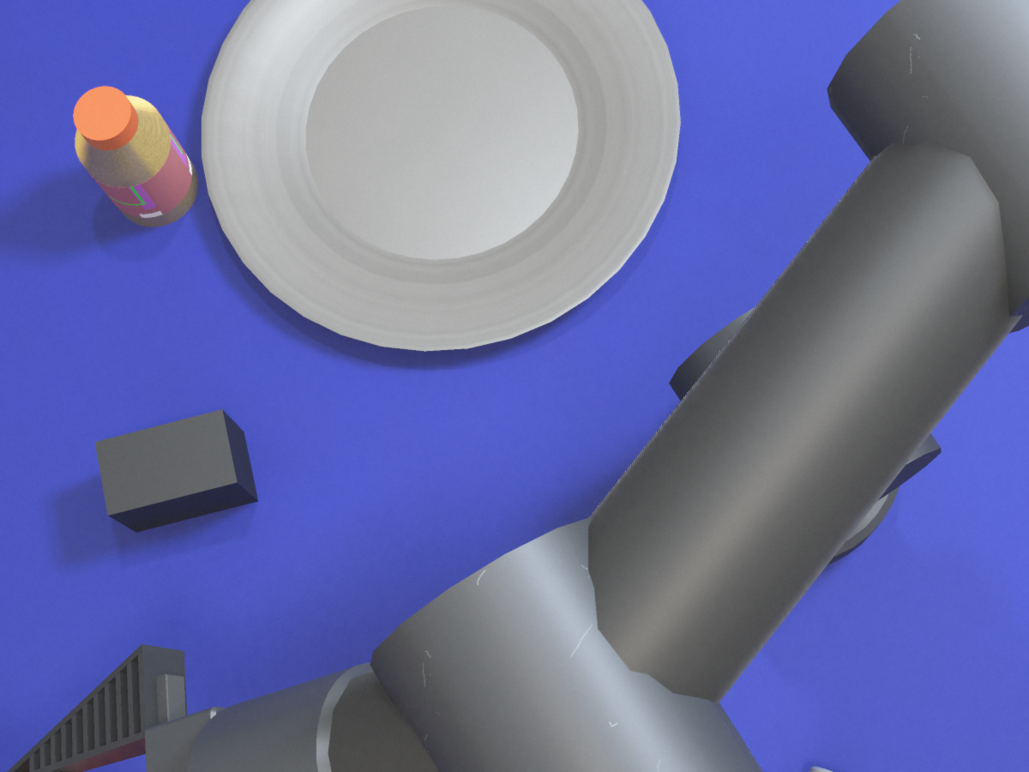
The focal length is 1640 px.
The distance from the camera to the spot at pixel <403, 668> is fifty centimetres.
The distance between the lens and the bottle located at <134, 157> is eighty-five centimetres.
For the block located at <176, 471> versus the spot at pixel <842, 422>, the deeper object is the block located at <176, 471>.
